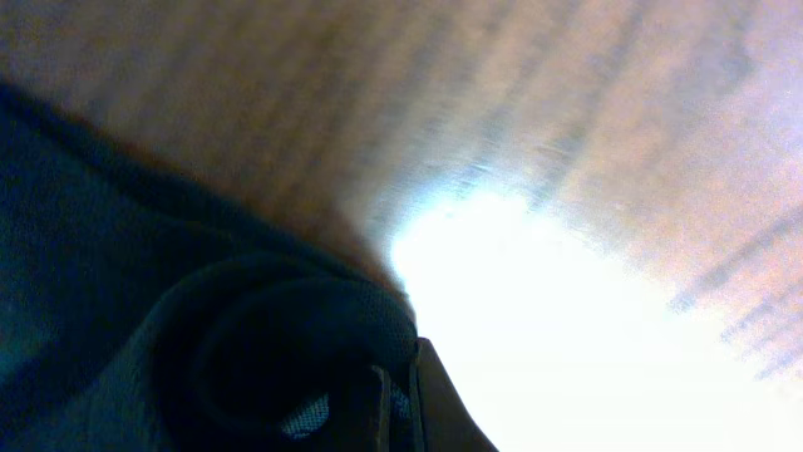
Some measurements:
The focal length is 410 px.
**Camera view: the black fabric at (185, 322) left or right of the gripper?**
With the gripper as reference, the black fabric sits to the left.

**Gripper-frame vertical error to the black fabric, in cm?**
The vertical component of the black fabric's offset from the gripper axis, in the wrist image, is 1.8 cm up.

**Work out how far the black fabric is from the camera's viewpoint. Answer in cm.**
The camera is separated from the black fabric by 8.3 cm.

